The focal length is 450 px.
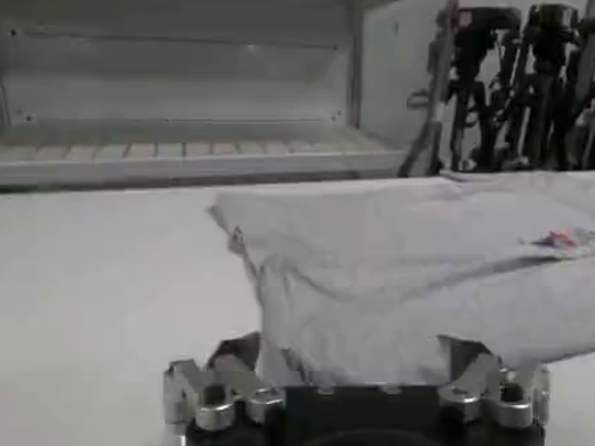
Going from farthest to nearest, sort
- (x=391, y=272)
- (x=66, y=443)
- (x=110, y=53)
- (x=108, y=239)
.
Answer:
(x=110, y=53) > (x=108, y=239) > (x=391, y=272) > (x=66, y=443)

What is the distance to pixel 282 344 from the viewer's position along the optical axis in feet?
0.92

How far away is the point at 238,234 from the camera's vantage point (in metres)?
0.42

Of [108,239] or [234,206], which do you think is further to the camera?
[234,206]

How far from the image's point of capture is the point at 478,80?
1.14 meters

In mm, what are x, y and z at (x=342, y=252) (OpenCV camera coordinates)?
(40, 26, 396)

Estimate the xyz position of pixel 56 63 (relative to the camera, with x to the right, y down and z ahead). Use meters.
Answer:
(-0.572, -0.380, 1.096)

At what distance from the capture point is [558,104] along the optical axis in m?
1.34

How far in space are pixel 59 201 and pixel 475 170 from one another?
985 mm

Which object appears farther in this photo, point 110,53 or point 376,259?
point 110,53

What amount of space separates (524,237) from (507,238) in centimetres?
2.1

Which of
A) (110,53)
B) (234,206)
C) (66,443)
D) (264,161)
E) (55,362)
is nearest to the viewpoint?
(66,443)

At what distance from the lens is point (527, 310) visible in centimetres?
31.2

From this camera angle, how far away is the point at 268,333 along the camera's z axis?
0.29 meters

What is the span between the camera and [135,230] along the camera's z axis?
0.44 m

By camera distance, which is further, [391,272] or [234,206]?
[234,206]

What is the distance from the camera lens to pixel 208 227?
0.45 meters

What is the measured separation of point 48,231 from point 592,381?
45.4cm

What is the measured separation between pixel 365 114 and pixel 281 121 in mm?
253

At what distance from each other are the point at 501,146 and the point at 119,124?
1024 mm

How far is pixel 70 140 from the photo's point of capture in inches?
40.53

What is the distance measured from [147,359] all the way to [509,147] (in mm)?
1236

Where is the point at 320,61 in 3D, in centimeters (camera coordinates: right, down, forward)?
(6.5, -44.0, 123.0)
